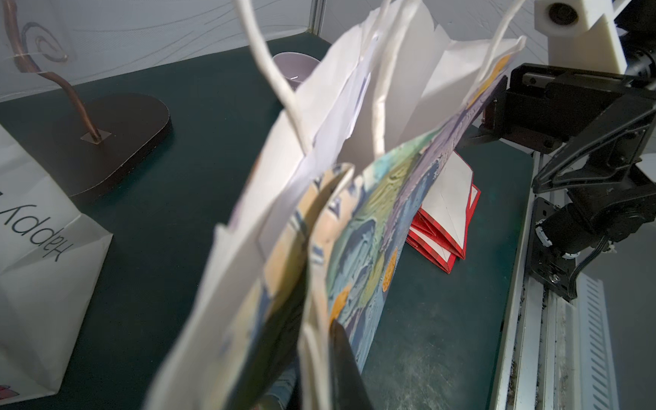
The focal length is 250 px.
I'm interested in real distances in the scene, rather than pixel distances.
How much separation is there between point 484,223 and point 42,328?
0.550 metres

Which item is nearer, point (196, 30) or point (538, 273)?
point (538, 273)

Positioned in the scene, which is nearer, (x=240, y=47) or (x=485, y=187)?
(x=485, y=187)

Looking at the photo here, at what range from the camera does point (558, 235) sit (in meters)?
0.406

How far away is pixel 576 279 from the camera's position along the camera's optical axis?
1.272 feet

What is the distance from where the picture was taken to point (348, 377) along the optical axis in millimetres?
70

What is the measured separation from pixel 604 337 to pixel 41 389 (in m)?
0.616

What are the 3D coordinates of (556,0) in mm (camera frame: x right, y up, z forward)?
(154, 129, 165)

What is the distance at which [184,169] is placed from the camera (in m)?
0.362

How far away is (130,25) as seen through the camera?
1.427 ft

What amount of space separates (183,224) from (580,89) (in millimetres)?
411

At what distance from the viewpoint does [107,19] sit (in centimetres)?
40.4

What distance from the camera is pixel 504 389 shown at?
0.286m

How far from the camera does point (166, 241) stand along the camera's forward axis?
0.297 metres

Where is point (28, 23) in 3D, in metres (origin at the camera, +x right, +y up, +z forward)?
(-0.229, 0.131, 0.189)

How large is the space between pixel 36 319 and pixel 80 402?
0.232 ft

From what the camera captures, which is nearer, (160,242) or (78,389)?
(78,389)

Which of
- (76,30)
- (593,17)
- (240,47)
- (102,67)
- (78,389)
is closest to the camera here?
(593,17)

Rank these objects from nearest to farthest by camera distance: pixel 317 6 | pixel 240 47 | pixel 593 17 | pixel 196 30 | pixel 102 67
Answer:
1. pixel 593 17
2. pixel 102 67
3. pixel 196 30
4. pixel 240 47
5. pixel 317 6

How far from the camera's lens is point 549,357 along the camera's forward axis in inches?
12.58

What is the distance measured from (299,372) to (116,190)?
14.55 inches

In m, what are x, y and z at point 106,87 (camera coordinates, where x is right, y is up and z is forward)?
(-0.382, 0.190, 0.429)

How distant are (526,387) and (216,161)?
0.478 metres
